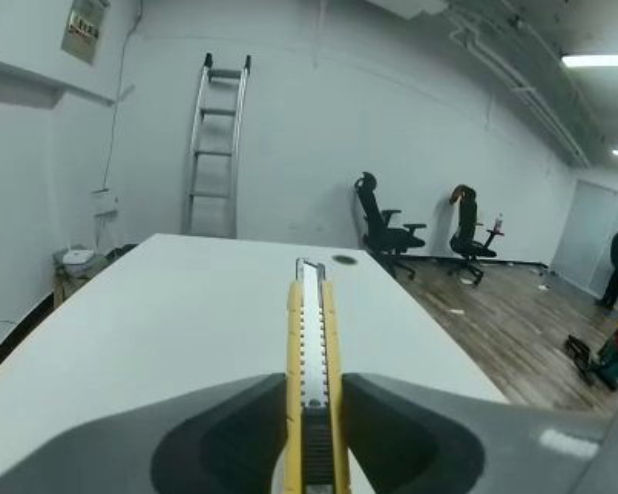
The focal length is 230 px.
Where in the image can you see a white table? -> (186, 312)
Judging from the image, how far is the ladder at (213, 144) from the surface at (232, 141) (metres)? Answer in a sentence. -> That's roughly 0.17 metres.
